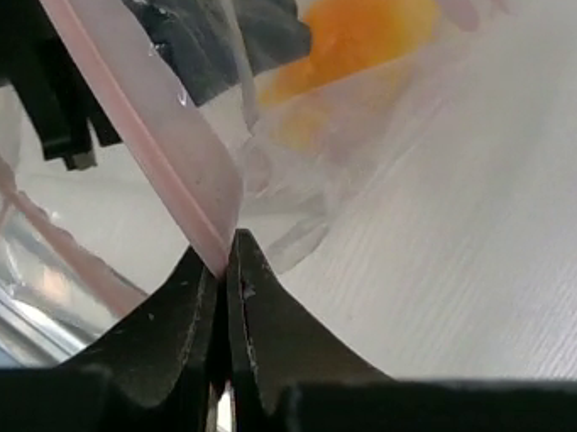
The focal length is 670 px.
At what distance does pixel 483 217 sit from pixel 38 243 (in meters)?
0.30

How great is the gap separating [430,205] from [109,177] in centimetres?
21.3

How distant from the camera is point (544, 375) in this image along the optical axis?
0.38 m

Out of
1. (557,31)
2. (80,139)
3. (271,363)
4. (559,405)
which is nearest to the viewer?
(559,405)

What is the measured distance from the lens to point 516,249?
0.38m

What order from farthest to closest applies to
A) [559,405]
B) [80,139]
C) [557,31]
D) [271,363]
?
[557,31] → [80,139] → [271,363] → [559,405]

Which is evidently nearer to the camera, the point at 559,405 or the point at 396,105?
the point at 559,405

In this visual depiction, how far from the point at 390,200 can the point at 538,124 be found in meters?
0.09

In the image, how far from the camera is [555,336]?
37.9cm

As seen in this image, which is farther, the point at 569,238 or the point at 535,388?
the point at 569,238

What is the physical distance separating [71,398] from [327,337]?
0.198 feet

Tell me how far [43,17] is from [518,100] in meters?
0.28

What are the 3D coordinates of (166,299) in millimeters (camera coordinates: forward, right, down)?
(101, -19, 12)

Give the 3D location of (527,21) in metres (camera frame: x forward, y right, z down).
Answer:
(0.378, 0.136, -0.111)

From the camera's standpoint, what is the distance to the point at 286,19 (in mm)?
242

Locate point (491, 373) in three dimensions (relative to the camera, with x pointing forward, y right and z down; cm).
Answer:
(38.7, 11.2, 8.7)

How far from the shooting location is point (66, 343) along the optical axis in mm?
455

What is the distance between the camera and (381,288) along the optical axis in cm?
40.2

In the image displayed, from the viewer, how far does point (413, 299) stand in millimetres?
397

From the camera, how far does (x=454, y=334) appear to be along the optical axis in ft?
1.29

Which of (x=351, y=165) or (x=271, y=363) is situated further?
(x=351, y=165)

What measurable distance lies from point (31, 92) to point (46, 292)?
29.7 cm

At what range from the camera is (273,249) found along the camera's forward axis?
397 mm
